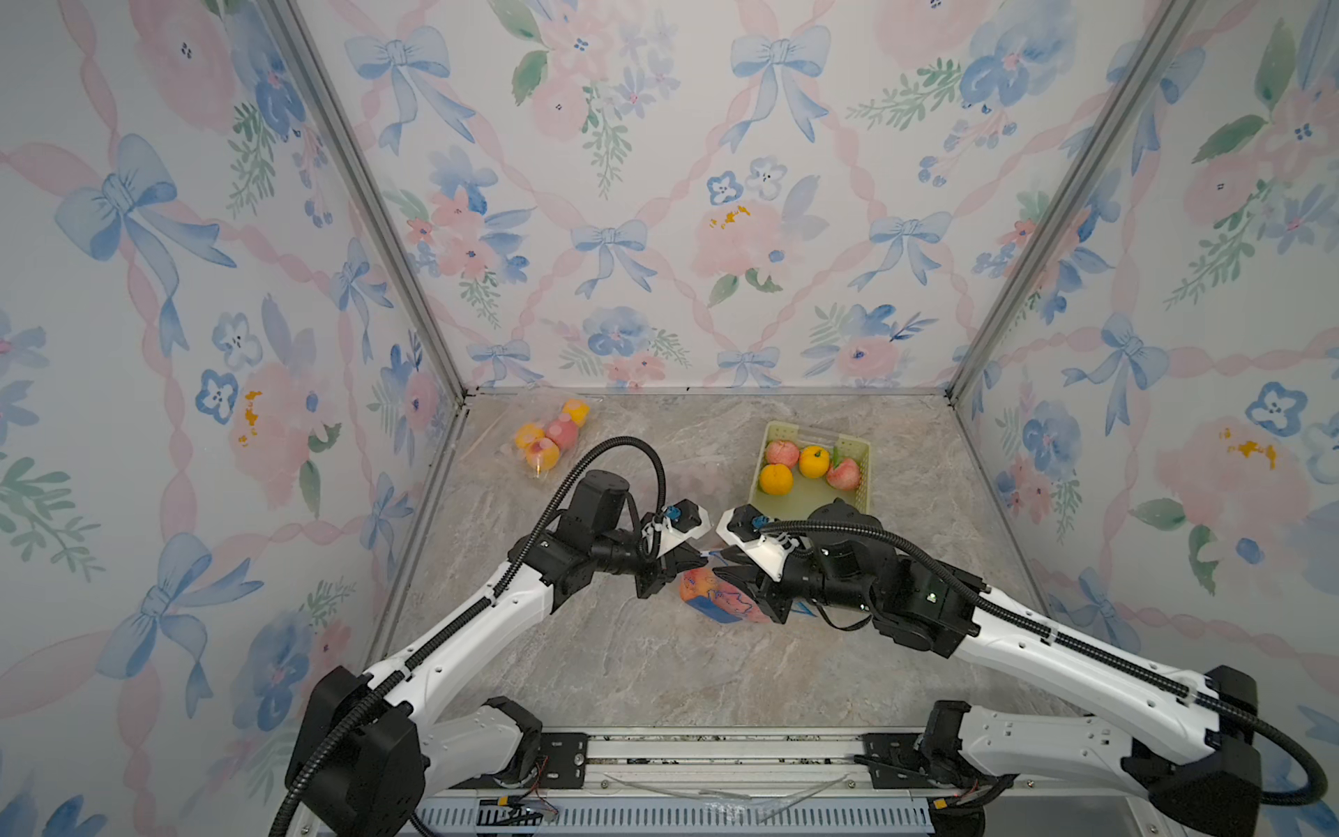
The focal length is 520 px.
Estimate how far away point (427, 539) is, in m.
1.00
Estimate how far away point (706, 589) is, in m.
0.79
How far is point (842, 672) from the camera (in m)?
0.84
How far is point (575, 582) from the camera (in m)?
0.58
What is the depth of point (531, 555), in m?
0.57
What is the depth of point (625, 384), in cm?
125.3
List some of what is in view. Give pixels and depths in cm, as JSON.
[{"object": "yellow peach with leaf", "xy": [814, 462], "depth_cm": 104.0}, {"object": "pink peach right of basket", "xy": [845, 476], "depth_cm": 100.7}]
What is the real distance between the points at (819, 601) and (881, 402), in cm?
76.6
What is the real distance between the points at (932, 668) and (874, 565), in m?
0.48
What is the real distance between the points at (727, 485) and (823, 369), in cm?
38.4
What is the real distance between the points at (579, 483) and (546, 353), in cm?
64.3
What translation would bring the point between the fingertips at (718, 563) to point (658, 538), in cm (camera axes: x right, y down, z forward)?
-7.7, -4.0, -4.0
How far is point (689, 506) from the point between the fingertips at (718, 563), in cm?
9.5
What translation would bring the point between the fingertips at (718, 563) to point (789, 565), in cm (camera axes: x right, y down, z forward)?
7.3, -1.8, -8.8
